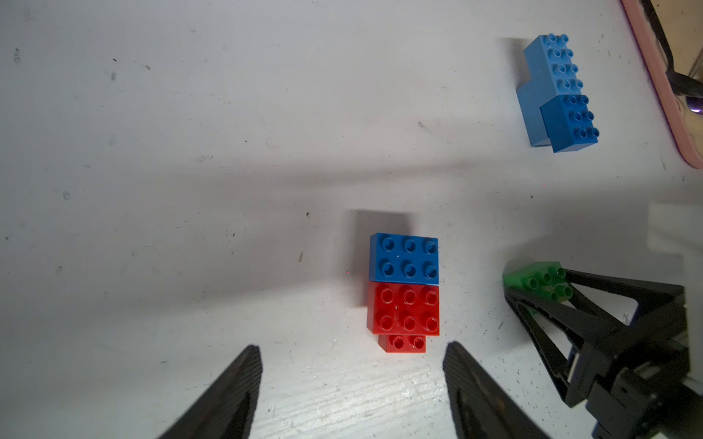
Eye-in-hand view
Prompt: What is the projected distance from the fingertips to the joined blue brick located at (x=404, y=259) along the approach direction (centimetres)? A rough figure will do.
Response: 8cm

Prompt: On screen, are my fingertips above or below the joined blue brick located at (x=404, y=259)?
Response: Below

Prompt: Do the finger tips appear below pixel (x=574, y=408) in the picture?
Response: No

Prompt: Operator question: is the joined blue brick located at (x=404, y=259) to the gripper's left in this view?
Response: No

